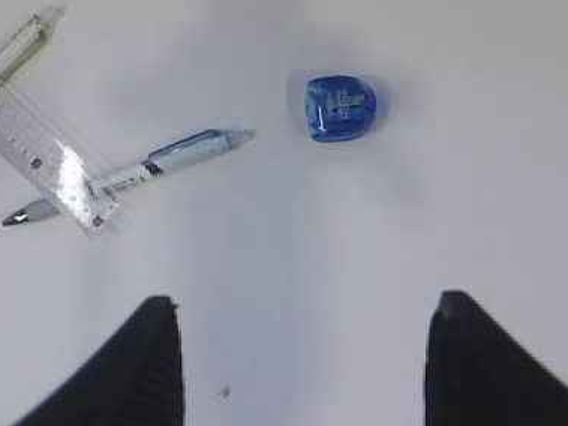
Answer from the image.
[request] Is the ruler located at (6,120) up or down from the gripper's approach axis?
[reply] down
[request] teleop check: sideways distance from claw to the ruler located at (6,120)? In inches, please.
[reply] left: 6.6
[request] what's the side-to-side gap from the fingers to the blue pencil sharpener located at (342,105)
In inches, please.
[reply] right: 1.2
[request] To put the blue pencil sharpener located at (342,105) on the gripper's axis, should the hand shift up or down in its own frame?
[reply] down
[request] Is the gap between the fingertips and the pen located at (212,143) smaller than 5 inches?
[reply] no
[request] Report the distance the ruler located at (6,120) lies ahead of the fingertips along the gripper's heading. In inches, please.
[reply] 12.4
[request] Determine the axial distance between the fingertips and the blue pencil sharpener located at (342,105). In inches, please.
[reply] 11.5
